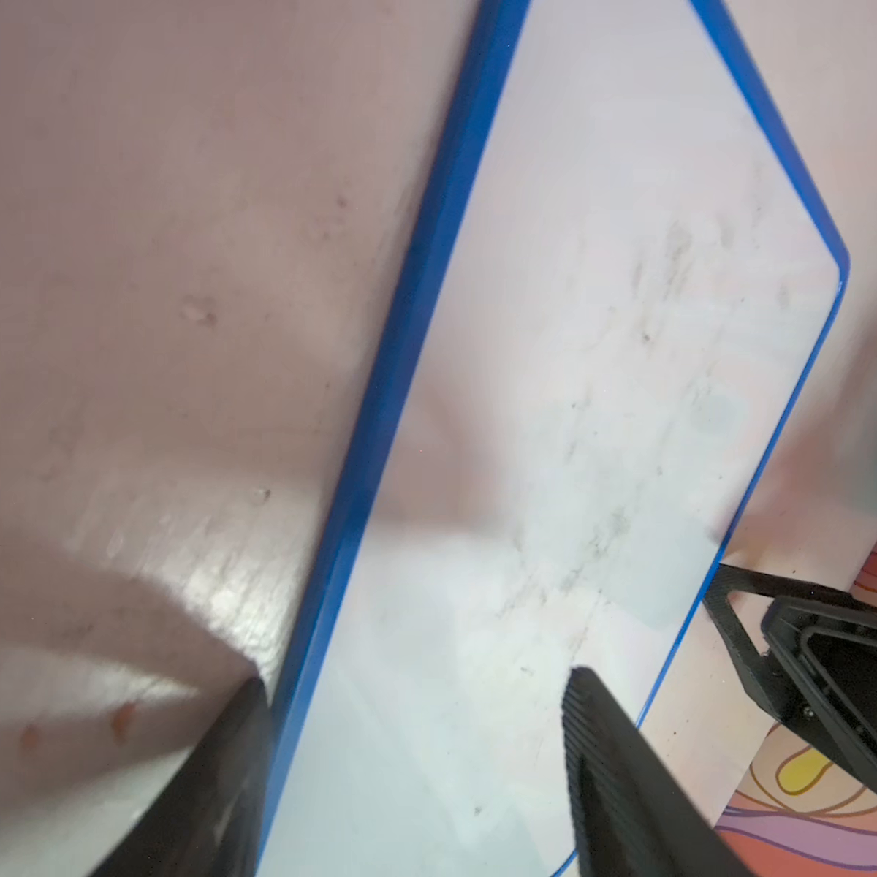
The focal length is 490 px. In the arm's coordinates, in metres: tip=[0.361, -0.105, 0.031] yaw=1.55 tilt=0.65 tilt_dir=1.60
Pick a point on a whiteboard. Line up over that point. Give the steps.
Whiteboard: pixel (635, 297)
Where the gripper would land: (355, 647)
Offset right in the picture ~ 0.080 m
Offset up in the picture ~ 0.064 m
Picture right, in the arm's axes = (cos(yaw), sin(yaw)) = (cos(1.55), sin(1.55)) = (0.021, 1.000)
Picture up, in the arm's axes = (-sin(yaw), cos(yaw)) = (-1.000, 0.021)
Move = offset right * picture right + offset up * picture up = 0.080 * (0.021, 1.000) + 0.064 * (-1.000, 0.021) = (-0.062, 0.081) m
Goal = tip + move = (0.361, -0.105) + (-0.062, 0.081) = (0.299, -0.024) m
Distance to move = sqrt((-0.062)**2 + 0.081**2) = 0.102 m
Lined up to begin with (within 0.02 m)? 0.102 >= 0.02, so no
